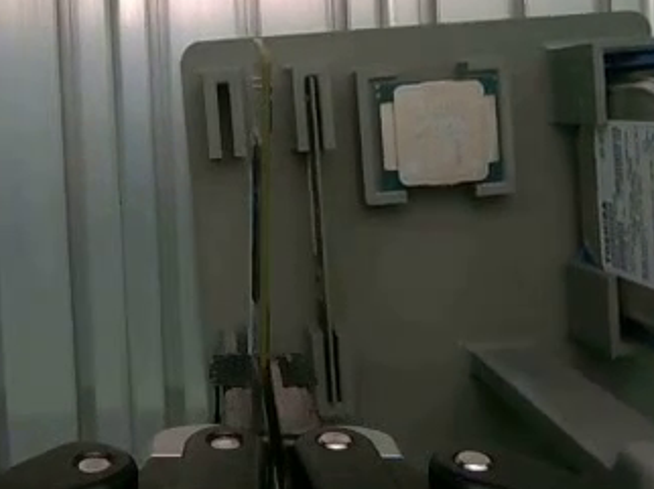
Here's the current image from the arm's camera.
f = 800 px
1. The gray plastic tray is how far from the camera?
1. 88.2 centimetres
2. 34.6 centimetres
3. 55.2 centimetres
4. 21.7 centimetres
2
